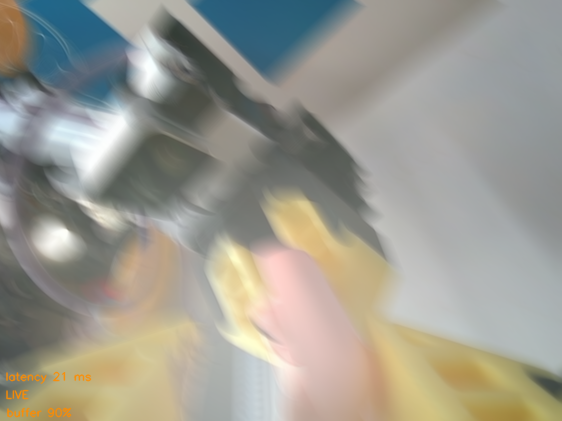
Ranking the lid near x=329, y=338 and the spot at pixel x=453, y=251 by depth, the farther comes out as the spot at pixel x=453, y=251.
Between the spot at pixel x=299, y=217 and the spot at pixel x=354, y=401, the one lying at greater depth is the spot at pixel x=299, y=217.
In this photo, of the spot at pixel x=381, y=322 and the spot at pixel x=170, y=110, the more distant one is the spot at pixel x=170, y=110.
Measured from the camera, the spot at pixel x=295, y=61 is 0.638 meters away.
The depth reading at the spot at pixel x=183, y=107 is 0.136 meters.
